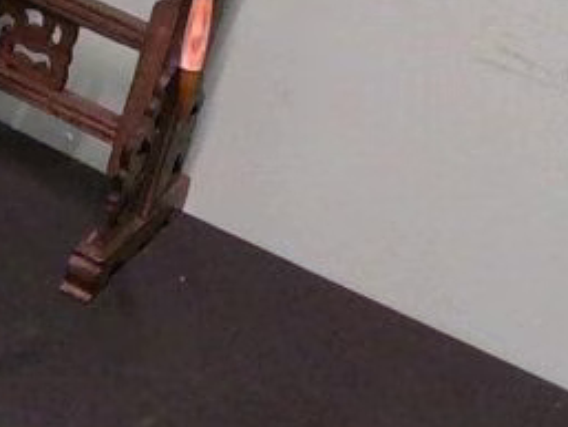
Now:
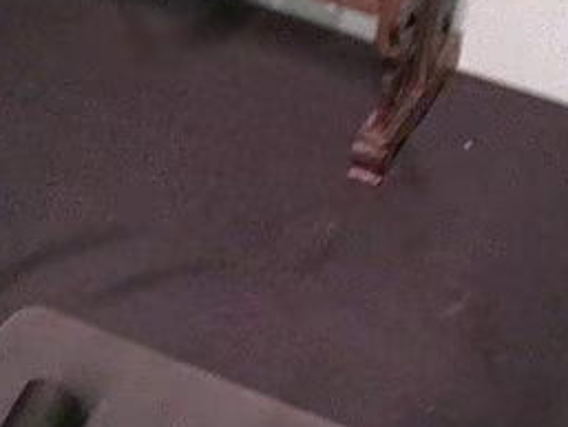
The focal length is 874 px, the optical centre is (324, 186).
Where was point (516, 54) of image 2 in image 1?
[237, 203]
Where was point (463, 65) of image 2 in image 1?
[188, 207]
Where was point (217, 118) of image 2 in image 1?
out of view
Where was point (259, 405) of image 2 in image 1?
out of view
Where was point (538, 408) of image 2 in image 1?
out of view
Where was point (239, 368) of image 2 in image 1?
out of view
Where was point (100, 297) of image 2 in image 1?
out of view
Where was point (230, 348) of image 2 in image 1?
out of view
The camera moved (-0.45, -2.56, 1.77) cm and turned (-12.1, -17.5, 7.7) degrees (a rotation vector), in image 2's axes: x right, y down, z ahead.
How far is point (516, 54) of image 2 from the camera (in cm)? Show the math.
In image 1: (237, 203)
Lens distortion: small
Without the rotation = (237, 203) rotated by (12.1, 17.5, -7.7) degrees = (498, 8)
Parallax in y = 8 - 54 = -46 px
Pixels from centre = 8 - 186 = -178 px
Depth = (focal length · move down - pixels from centre · move ahead) / parallax = (874 · (-2.56) - (-178) · 1.77) / (-46) = (-2237.44 - (-315.06)) / (-46) = -1922.38 / (-46) = 41.8 cm
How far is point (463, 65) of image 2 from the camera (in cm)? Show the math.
In image 1: (188, 207)
Lens distortion: small
Without the rotation = (188, 207) rotated by (12.1, 17.5, -7.7) degrees = (449, 20)
Parallax in y = 20 - 65 = -45 px
Pixels from centre = 20 - 186 = -166 px
Depth = (focal length · move down - pixels from centre · move ahead) / parallax = (874 · (-2.56) - (-166) · 1.77) / (-45) = (-2237.44 - (-293.82)) / (-45) = -1943.62 / (-45) = 43.2 cm
